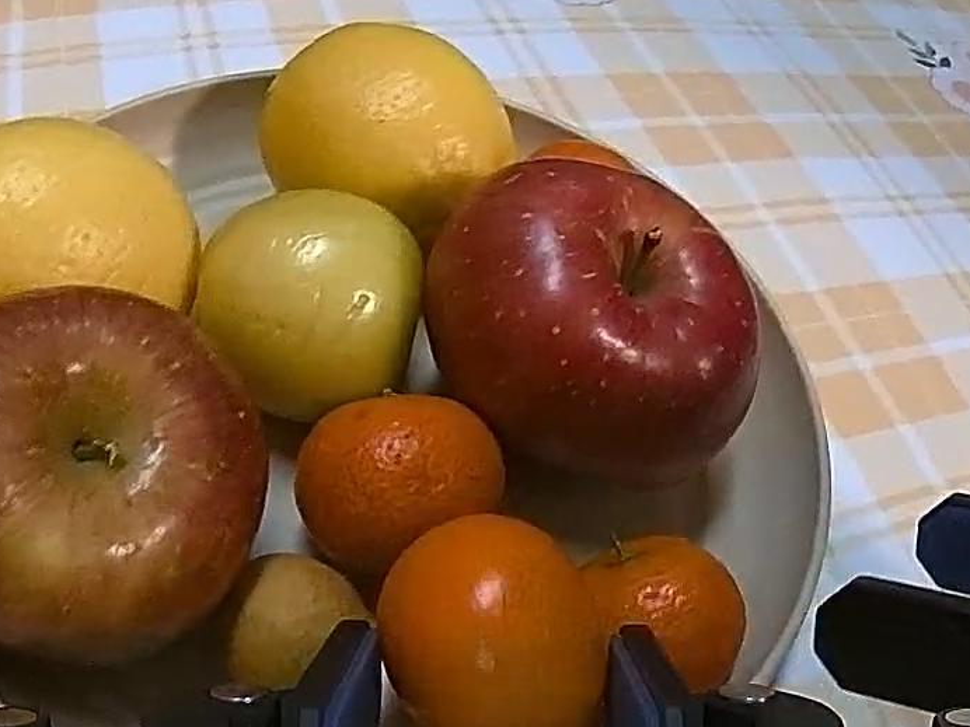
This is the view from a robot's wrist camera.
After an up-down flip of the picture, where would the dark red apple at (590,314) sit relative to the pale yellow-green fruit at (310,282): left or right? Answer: Right
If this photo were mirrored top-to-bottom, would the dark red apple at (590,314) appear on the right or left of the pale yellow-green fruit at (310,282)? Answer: Right
